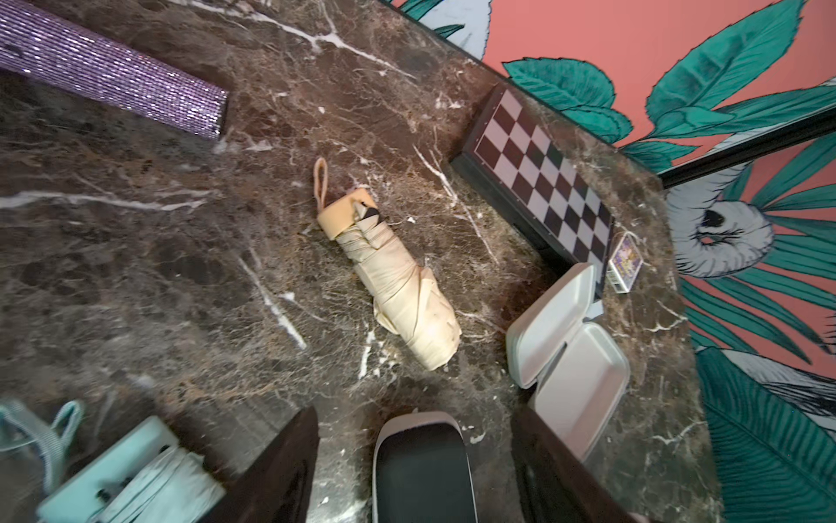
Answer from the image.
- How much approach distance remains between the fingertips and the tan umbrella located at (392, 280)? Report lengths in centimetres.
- 14.5 cm
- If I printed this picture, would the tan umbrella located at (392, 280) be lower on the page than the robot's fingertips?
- No
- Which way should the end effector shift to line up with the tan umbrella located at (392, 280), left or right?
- Left
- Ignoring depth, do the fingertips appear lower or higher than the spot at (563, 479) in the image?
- Higher
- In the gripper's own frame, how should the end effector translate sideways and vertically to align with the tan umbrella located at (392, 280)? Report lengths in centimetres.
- Left by 1.5 cm, down by 4.0 cm
